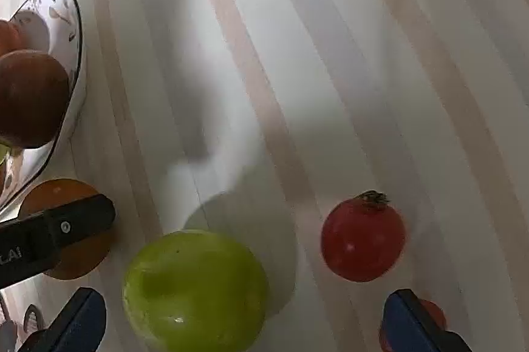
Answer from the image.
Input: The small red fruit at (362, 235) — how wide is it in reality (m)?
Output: Looks like 0.031 meters.
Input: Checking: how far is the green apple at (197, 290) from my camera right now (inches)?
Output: 5.0 inches or so.
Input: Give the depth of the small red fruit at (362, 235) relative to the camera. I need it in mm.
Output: Around 125 millimeters.
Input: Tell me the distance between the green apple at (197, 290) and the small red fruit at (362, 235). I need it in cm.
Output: approx 6.1 centimeters
